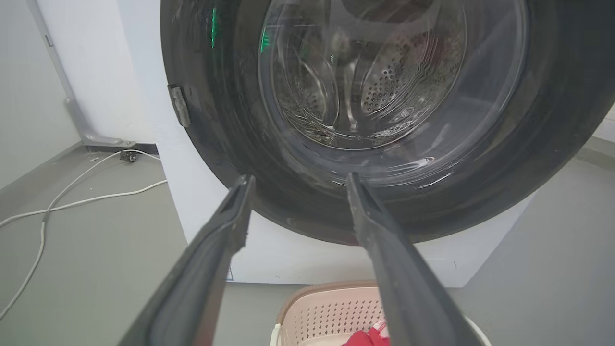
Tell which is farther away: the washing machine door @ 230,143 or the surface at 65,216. The more distant is the surface at 65,216.
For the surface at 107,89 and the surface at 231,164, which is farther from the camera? The more distant is the surface at 107,89.
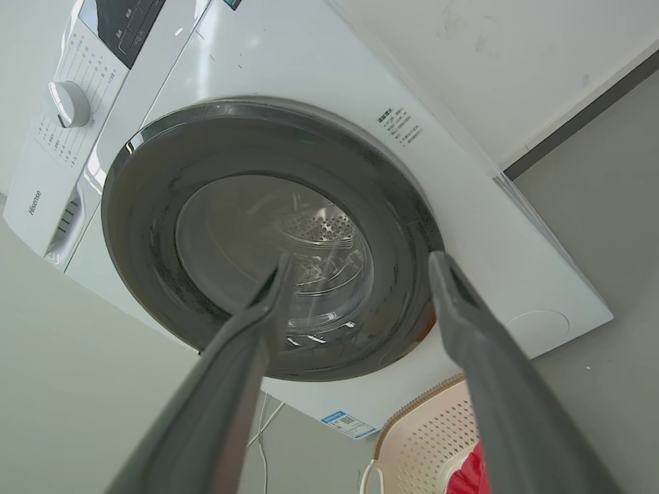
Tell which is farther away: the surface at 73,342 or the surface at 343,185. The more distant is the surface at 73,342.
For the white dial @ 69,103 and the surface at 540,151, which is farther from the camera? The more distant is the surface at 540,151.
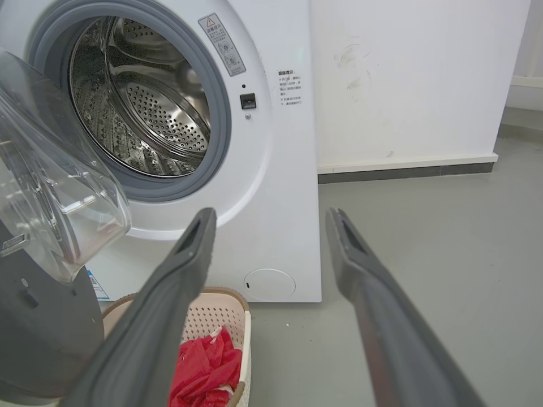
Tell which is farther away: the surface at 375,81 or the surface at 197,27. The more distant is the surface at 375,81.
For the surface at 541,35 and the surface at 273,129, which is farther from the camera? The more distant is the surface at 541,35.
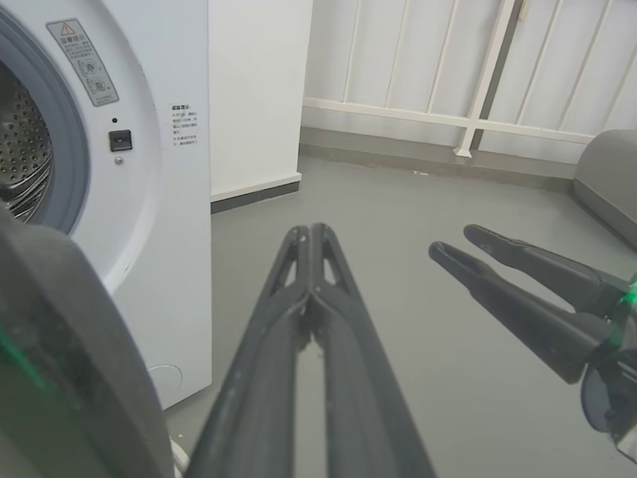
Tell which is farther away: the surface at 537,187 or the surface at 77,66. The more distant is the surface at 537,187.
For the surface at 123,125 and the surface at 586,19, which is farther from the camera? The more distant is the surface at 586,19.
